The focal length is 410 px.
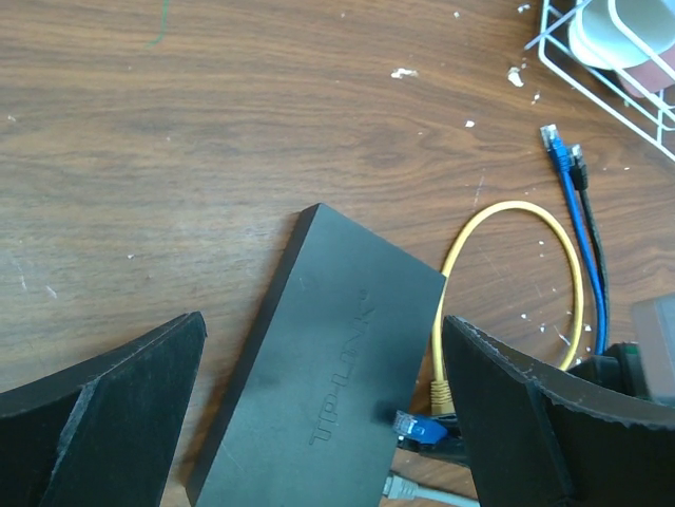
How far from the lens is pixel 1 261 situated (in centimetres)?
17.4

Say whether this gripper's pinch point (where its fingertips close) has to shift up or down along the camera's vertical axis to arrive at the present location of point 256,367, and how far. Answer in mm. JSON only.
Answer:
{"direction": "down", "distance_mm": 29}

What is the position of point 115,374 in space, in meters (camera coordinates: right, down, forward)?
(-0.051, 0.026, 0.090)

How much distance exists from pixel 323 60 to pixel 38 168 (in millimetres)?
170

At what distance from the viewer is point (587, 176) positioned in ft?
1.30

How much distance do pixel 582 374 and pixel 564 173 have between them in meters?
0.24

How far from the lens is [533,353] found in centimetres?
33.4

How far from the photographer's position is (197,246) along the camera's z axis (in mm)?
214

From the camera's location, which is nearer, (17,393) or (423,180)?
(17,393)

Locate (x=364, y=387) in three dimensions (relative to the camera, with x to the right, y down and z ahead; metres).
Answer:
(0.011, 0.072, 0.226)

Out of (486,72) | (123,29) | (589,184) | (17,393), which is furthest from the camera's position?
(589,184)

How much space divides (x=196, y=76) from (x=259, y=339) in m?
0.14

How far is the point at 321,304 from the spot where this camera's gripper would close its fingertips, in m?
0.07

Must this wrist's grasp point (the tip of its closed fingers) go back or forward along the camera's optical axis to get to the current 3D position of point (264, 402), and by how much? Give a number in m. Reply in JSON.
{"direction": "forward", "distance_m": 0.050}

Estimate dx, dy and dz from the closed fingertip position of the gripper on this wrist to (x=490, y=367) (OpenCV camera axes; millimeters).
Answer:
(45, 3, -46)

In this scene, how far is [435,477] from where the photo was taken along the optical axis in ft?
0.90

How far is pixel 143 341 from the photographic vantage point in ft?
0.37

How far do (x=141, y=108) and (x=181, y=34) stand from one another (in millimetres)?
49

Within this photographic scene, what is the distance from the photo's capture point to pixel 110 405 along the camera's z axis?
88mm

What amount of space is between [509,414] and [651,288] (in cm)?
45.3

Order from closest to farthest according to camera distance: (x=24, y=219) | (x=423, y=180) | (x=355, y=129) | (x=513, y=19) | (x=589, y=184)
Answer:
(x=24, y=219)
(x=355, y=129)
(x=423, y=180)
(x=513, y=19)
(x=589, y=184)

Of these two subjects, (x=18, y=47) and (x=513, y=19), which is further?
(x=513, y=19)

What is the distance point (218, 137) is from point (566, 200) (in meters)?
0.31

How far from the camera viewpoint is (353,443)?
0.22 metres

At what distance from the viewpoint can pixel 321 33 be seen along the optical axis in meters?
0.26

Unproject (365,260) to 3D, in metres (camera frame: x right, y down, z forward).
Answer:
(0.012, 0.002, 0.234)

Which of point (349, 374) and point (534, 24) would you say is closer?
point (349, 374)
